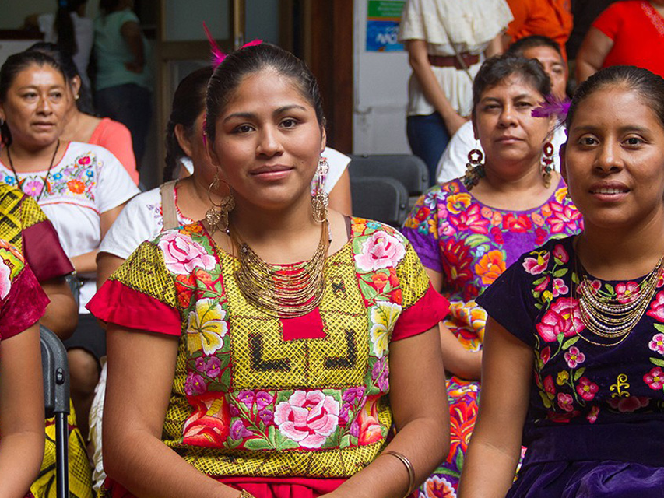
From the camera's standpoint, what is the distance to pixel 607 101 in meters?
2.20

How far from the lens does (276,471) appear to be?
221 centimetres

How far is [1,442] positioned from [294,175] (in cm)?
84

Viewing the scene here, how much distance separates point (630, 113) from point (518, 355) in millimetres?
544

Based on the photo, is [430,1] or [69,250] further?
[430,1]

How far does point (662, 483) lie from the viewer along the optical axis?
209cm

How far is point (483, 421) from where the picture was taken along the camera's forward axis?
7.65 ft

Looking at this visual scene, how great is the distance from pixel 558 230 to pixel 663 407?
3.86 ft

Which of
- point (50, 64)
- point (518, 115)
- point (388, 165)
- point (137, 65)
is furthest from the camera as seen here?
point (137, 65)

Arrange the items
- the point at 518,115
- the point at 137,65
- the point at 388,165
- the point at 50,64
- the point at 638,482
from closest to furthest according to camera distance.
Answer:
the point at 638,482 < the point at 518,115 < the point at 50,64 < the point at 388,165 < the point at 137,65

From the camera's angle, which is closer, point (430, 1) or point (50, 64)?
point (50, 64)

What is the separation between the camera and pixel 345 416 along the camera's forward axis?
2259mm

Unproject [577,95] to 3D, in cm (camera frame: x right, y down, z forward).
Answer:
(51, -32, 228)

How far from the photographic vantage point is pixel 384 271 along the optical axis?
2.35 meters

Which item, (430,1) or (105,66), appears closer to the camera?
(430,1)

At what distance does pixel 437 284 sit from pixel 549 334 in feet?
3.57

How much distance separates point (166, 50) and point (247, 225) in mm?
5508

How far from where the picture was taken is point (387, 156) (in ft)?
17.6

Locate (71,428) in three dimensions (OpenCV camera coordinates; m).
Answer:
(-0.68, 0.47, 2.83)

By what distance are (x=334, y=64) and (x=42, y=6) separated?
5.04 m

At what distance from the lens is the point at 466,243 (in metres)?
3.26

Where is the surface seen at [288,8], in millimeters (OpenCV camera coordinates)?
(-294, -1623, 7354)

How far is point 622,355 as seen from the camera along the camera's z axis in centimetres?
217
